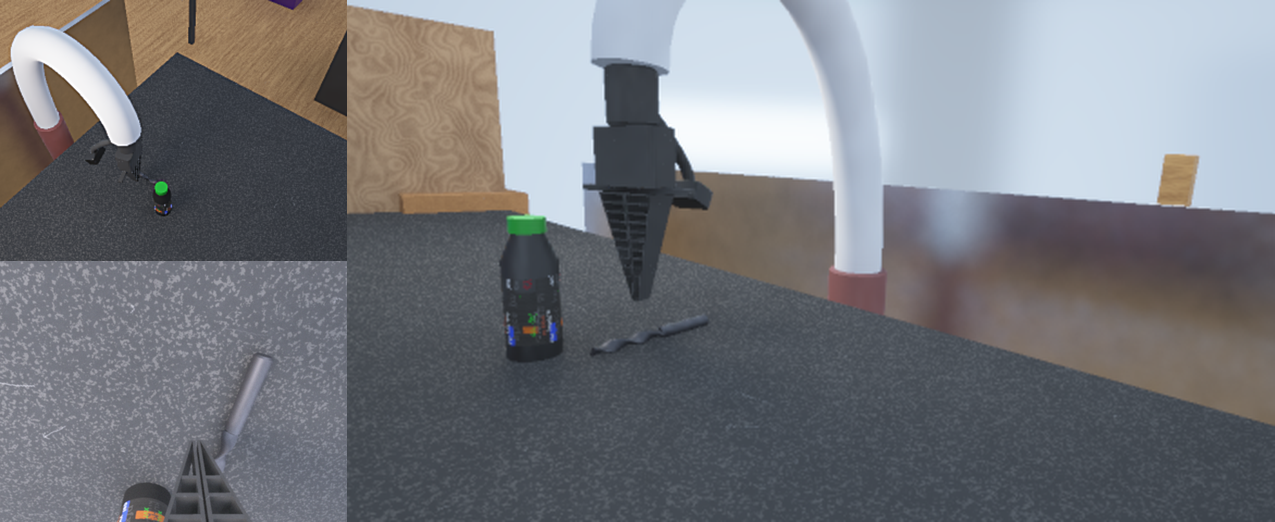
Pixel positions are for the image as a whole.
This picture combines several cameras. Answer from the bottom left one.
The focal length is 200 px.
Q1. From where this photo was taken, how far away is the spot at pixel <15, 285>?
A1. The z-distance from the camera to the spot at pixel <15, 285> is 10.9 cm.

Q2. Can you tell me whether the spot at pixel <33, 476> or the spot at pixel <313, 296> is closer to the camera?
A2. Measured from the camera, the closer of the spot at pixel <33, 476> and the spot at pixel <313, 296> is the spot at pixel <313, 296>.

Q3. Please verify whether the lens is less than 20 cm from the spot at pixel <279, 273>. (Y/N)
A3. Y

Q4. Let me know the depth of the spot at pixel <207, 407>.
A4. The distance between the lens and the spot at pixel <207, 407> is 14.5 cm.

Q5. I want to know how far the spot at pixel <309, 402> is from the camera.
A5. From where the picture was taken, the spot at pixel <309, 402> is about 14.3 cm away.

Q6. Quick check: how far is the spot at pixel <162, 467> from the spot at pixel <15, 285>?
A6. The Euclidean distance from the spot at pixel <162, 467> to the spot at pixel <15, 285> measures 16.0 cm.

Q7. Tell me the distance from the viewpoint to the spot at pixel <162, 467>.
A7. The scene depth at the spot at pixel <162, 467> is 17.3 cm.

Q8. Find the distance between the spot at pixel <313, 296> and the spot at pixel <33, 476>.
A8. Going straight from the spot at pixel <313, 296> to the spot at pixel <33, 476> covers 25.2 cm.

